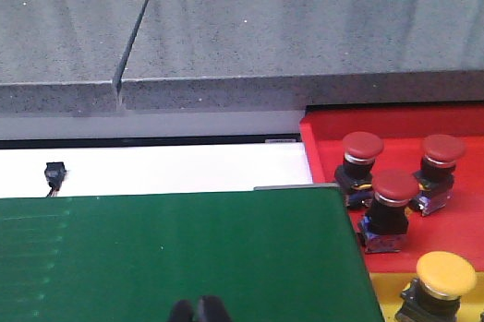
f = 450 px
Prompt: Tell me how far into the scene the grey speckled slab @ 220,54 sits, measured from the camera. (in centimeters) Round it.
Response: Estimated at 56 centimeters.

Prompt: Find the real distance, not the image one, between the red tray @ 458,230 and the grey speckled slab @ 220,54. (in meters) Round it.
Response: Estimated: 0.33 meters.

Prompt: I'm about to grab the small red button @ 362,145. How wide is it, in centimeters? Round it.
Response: About 4 centimeters.

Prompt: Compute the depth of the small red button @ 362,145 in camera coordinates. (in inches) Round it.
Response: About 17 inches from the camera.

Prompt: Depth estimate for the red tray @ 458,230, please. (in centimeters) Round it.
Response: 45 centimeters from the camera.

